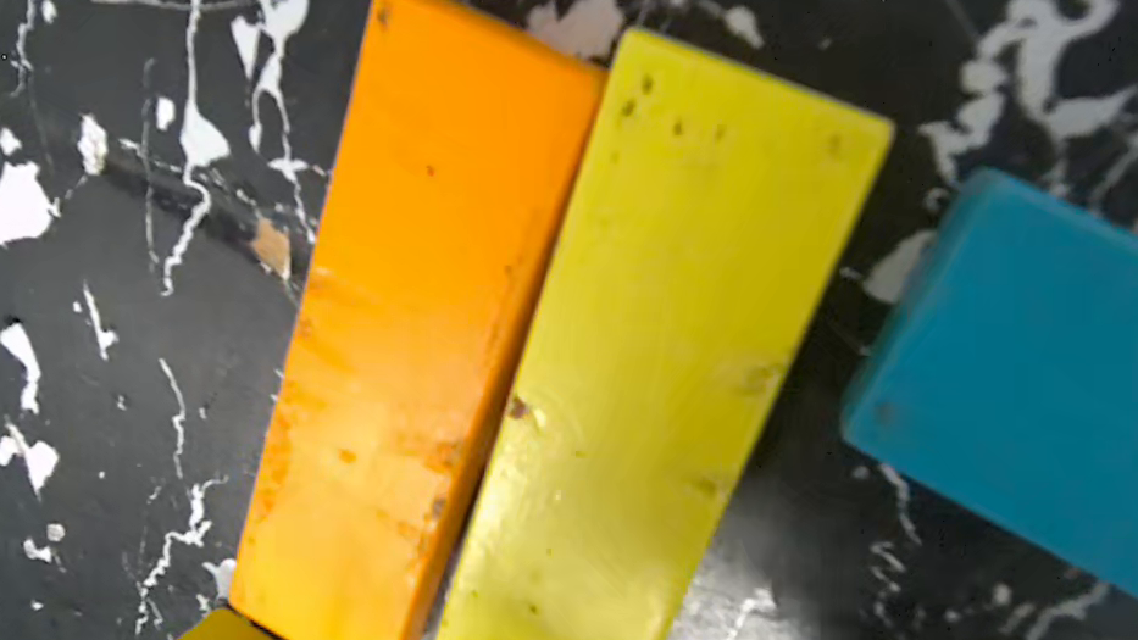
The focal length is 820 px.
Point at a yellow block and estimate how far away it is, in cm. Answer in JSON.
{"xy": [727, 171], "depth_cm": 8.6}
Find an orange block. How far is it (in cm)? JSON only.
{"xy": [467, 121], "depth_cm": 9.5}
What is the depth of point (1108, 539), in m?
0.084
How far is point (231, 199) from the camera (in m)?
0.123
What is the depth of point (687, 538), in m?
0.101
